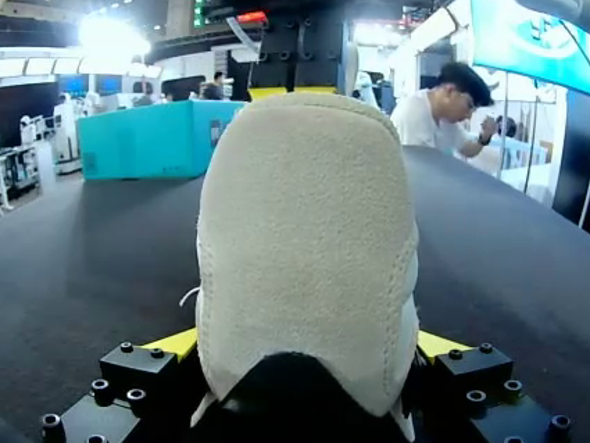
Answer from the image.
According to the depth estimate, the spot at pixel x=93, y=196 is 0.41 m from the camera.
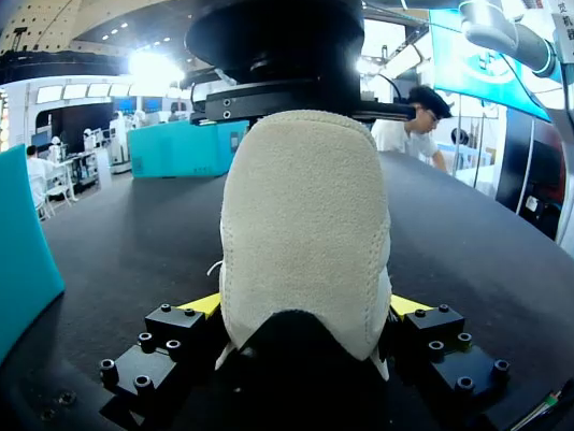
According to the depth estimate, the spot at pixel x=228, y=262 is 0.07 m from the camera.
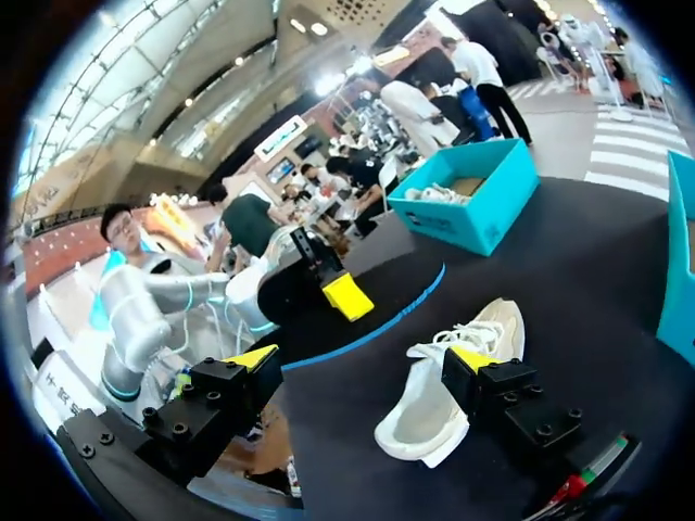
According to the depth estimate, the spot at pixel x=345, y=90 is 4.58 m from the camera.
